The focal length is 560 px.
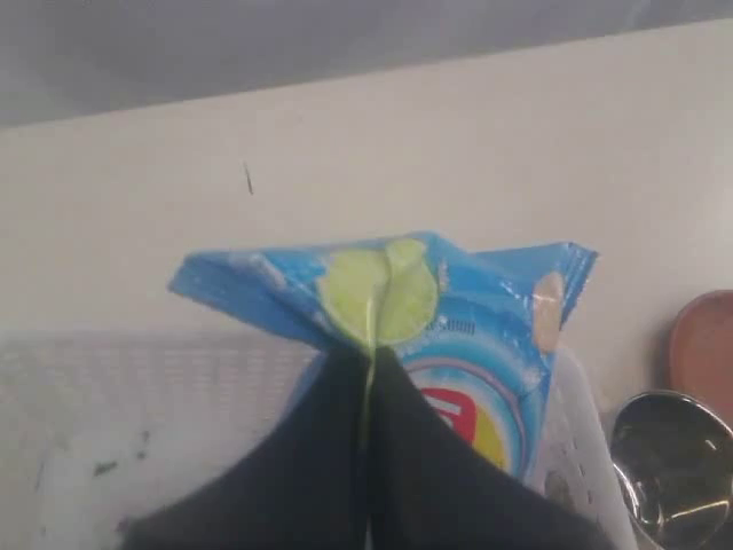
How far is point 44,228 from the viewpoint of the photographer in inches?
13.17

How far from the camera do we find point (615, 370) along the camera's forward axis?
361 millimetres

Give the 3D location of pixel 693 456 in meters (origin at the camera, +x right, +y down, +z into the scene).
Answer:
(0.145, 0.091, 0.251)

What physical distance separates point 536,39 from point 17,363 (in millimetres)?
498

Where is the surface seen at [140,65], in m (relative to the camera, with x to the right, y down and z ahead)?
(-0.146, -0.120, 0.371)

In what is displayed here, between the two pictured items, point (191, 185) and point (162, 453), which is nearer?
point (162, 453)

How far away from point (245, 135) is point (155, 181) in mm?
76

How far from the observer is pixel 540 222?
0.425 m

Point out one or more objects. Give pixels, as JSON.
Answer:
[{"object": "bag", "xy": [480, 334]}]

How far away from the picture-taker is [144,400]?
291 millimetres

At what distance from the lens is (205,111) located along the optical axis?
41.7cm

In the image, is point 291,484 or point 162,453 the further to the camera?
point 162,453

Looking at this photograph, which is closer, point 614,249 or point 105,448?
point 105,448

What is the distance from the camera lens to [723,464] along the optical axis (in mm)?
246

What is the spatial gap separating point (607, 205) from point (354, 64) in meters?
0.232

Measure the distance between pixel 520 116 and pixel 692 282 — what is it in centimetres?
19.2

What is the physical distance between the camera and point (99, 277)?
0.324 m

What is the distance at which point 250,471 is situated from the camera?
0.227 feet
